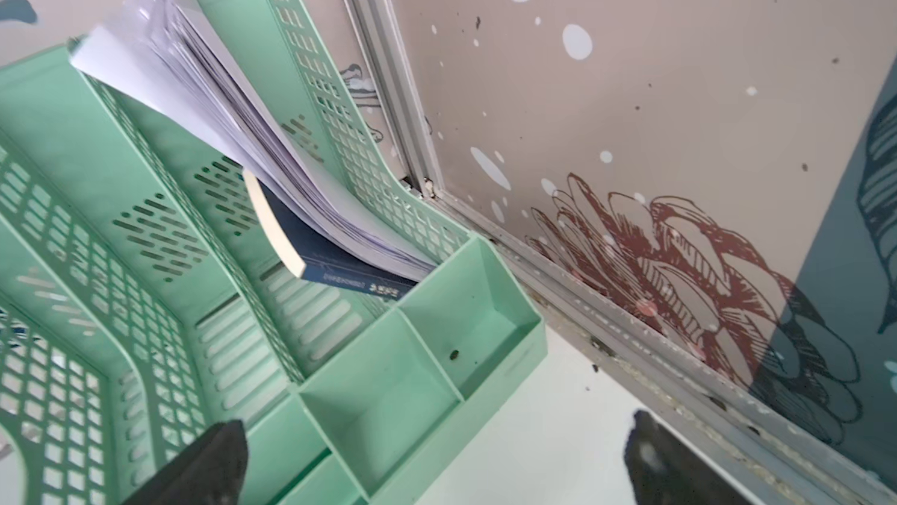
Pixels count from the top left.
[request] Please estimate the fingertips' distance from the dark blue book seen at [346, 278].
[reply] The gap is 17.0 centimetres.
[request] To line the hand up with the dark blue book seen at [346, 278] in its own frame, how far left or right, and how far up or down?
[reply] Move the gripper 5.5 centimetres left and 6.2 centimetres down.
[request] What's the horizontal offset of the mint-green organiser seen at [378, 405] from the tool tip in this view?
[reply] It comes to 4.0 centimetres left.
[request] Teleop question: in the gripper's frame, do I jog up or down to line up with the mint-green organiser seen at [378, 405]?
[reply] The gripper should go down.
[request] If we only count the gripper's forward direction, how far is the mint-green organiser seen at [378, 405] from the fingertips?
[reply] 14.8 centimetres in the pointing direction.
